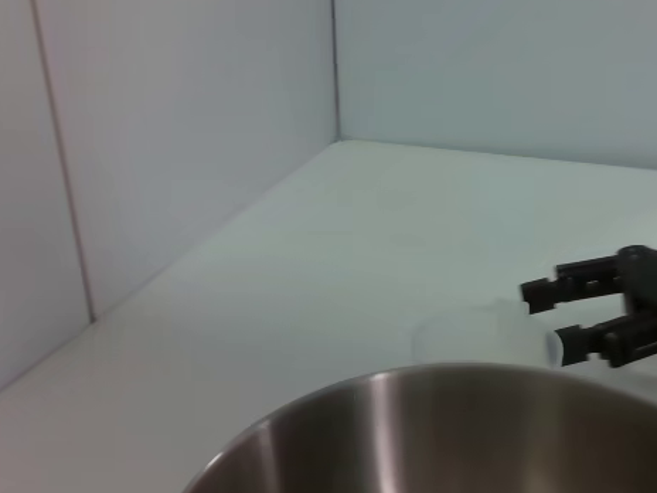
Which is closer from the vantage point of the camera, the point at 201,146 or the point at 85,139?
the point at 85,139

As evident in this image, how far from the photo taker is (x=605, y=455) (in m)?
0.356

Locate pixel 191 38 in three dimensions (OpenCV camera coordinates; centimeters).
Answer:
(-10.2, -15.5, 64.5)

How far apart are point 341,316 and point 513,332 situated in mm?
114

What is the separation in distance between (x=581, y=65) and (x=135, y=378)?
489mm

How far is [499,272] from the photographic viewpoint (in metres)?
0.627

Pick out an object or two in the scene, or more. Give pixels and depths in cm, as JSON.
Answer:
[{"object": "faint cup", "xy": [480, 336], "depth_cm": 55.3}, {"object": "bowl", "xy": [494, 479], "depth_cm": 37.4}]

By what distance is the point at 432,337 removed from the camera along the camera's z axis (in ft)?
1.821

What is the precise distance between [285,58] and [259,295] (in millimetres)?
258

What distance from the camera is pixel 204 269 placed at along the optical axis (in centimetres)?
66.0

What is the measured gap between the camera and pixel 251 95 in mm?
733

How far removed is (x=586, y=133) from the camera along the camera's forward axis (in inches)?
31.54

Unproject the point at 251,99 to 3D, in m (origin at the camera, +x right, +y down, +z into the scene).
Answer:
(-0.066, -0.125, 0.735)

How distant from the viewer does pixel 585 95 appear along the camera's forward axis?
0.787 metres

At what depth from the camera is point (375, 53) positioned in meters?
0.851

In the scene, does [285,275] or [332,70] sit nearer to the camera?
[285,275]

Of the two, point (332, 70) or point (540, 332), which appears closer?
point (540, 332)

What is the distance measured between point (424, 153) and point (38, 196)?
1.394ft
